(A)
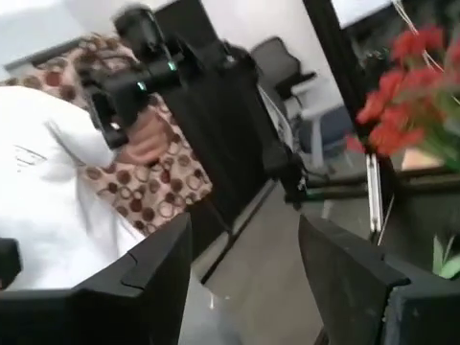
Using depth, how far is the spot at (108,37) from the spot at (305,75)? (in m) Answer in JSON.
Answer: {"value_m": 2.13}
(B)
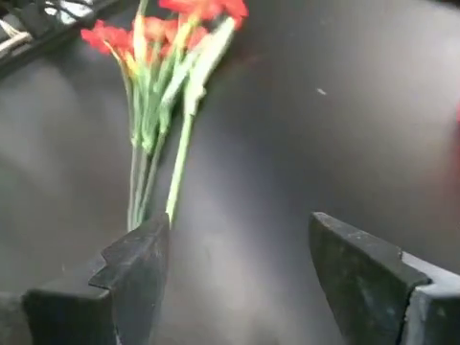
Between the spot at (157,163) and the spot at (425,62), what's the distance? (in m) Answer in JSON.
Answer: {"value_m": 0.21}
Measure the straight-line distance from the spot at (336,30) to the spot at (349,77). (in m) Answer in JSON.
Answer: {"value_m": 0.07}
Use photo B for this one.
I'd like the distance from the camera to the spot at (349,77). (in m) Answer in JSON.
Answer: {"value_m": 0.24}
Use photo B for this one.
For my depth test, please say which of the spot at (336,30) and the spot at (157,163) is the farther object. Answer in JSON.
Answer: {"value": "spot at (336,30)"}
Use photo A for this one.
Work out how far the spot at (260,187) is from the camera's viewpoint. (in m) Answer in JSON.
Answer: {"value_m": 2.88}
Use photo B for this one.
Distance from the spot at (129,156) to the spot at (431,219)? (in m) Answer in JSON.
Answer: {"value_m": 0.22}
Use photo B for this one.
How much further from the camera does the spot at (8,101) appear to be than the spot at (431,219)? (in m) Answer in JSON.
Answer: {"value_m": 0.25}
